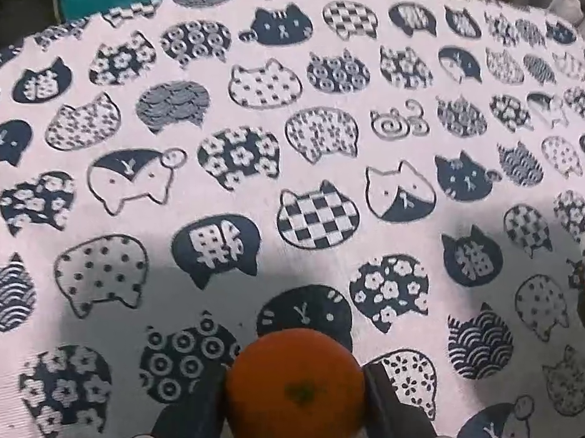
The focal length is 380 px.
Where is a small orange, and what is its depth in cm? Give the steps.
Pixel: (294, 385)
Edges: (226, 398), (363, 398)
Span in the image = 363 - 226 = 137 px
Actual span ~ 3.8 cm
Distance = focal length * actual span / span in the image = 380 * 3.8 / 137 = 10.5 cm
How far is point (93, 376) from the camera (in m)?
0.13
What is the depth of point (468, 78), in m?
0.23
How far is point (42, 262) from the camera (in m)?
0.14
